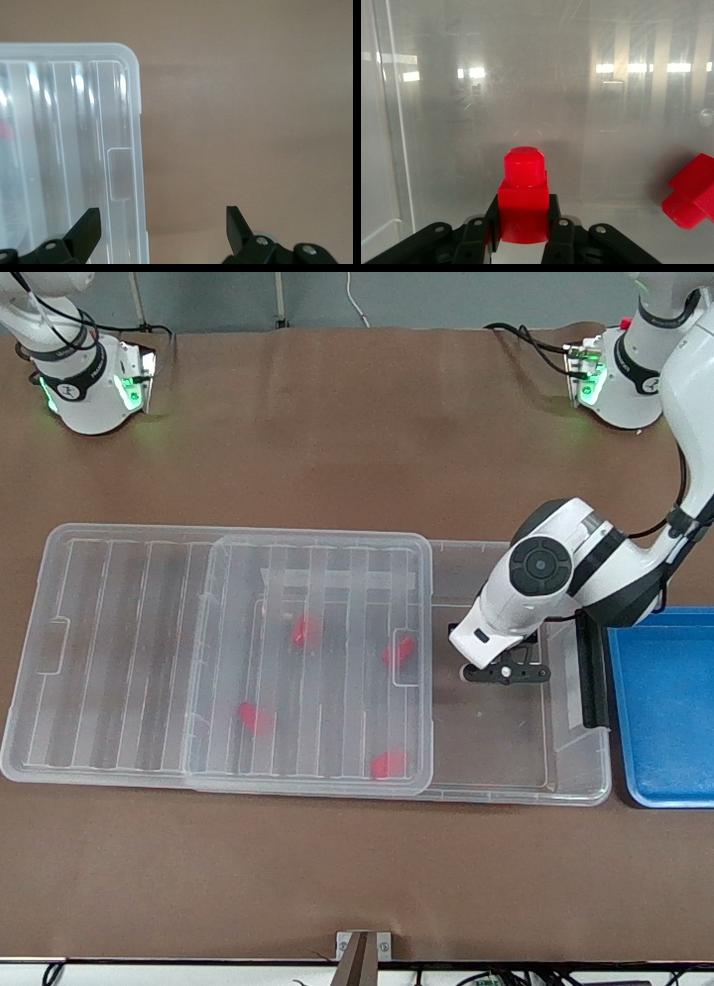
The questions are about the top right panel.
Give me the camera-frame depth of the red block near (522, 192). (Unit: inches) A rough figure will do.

The depth is 5 inches.

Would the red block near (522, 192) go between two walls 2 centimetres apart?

Nope.

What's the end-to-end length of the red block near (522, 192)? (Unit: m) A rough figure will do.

It's about 0.06 metres long.

